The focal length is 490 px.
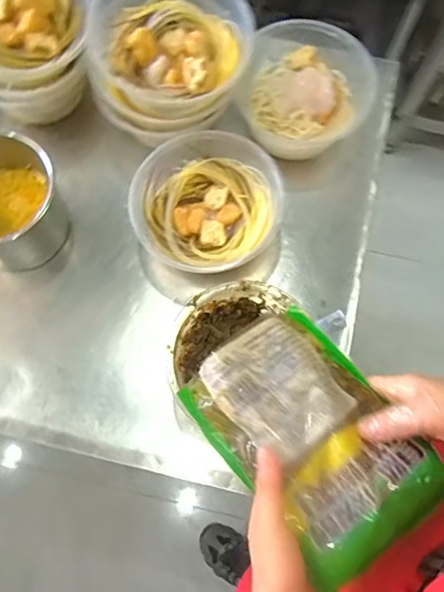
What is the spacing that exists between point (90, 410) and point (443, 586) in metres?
0.379

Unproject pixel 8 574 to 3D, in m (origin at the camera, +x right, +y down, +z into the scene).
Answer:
(-0.538, 0.701, 1.181)

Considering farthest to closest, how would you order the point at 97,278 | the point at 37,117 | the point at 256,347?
the point at 37,117, the point at 97,278, the point at 256,347

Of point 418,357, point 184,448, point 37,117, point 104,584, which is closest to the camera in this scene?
point 184,448

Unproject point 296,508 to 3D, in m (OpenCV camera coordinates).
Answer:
(0.054, 0.156, 0.352)

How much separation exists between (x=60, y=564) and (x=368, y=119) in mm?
1211

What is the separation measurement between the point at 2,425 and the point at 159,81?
418 millimetres

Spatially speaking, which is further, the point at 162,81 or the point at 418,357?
the point at 418,357

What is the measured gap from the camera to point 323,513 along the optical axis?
35.1cm

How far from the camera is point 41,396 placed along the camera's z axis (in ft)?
1.777

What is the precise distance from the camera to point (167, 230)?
1.889 ft

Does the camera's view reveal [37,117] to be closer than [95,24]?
No

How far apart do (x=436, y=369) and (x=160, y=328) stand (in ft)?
3.641

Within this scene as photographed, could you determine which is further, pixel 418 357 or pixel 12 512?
pixel 418 357

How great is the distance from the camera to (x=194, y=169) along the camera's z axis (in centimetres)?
59.5

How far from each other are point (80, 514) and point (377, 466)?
3.572ft

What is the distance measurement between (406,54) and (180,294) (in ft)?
4.021

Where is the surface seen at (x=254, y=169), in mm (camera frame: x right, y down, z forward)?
(37, -145, 584)

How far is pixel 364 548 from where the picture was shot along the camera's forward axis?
1.101ft

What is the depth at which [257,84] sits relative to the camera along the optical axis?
2.068 ft

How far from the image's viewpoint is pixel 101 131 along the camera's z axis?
675 millimetres

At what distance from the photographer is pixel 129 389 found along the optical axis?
0.548 meters

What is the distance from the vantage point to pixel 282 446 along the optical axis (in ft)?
1.200
